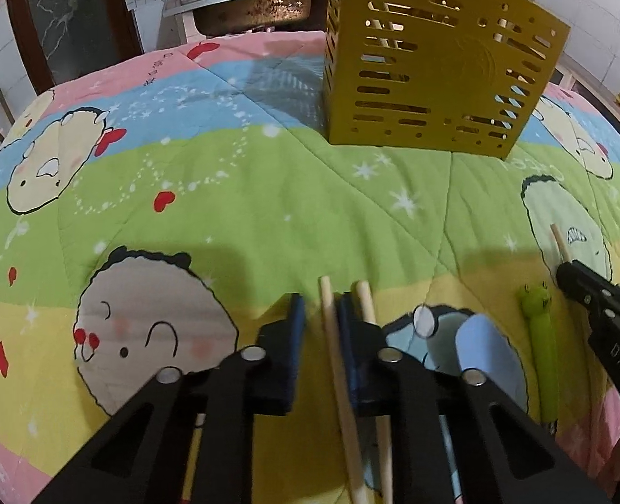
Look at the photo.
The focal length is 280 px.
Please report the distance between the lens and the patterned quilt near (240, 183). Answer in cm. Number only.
15.0
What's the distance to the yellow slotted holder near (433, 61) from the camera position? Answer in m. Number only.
0.116
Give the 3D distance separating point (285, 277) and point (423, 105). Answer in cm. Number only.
13.1
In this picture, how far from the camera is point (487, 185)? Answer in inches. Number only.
6.1
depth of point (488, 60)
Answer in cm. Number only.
10.7
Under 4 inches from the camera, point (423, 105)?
No
